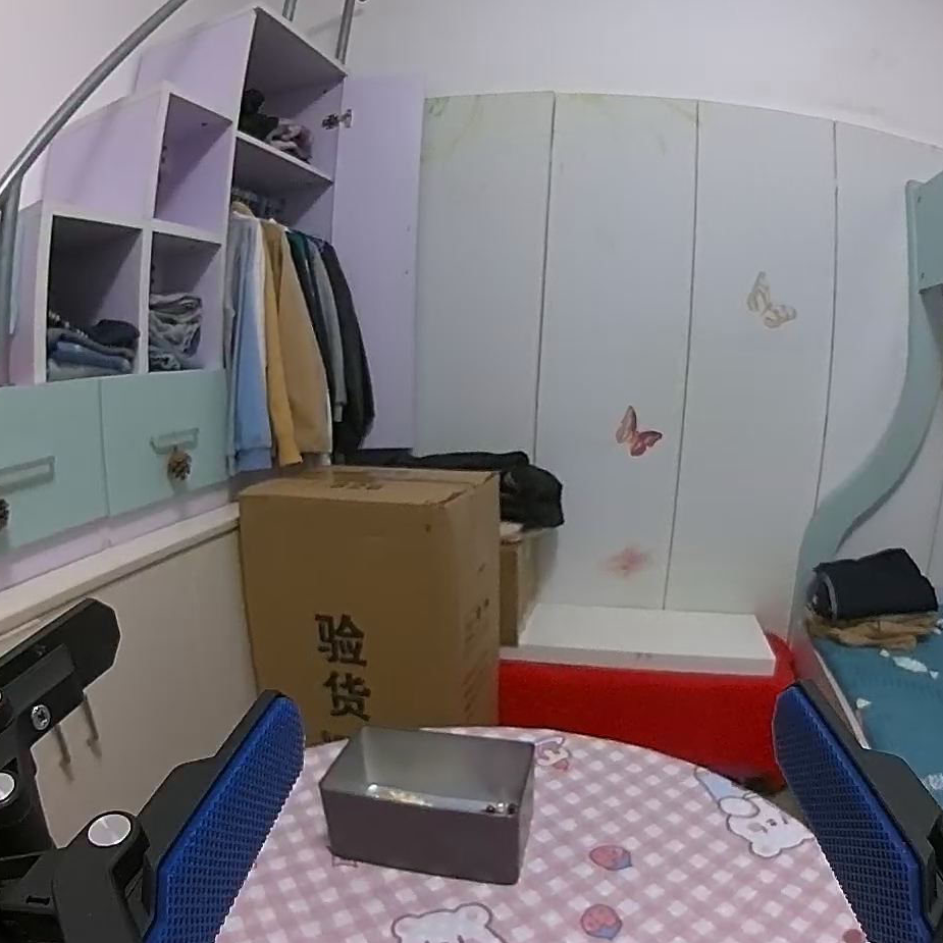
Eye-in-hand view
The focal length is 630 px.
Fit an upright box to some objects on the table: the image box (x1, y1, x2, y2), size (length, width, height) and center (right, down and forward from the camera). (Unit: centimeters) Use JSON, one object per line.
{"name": "gray metal box", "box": [319, 726, 534, 885], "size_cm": [15.8, 10.2, 6.7], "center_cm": [-3.6, 24.7, 43.0]}

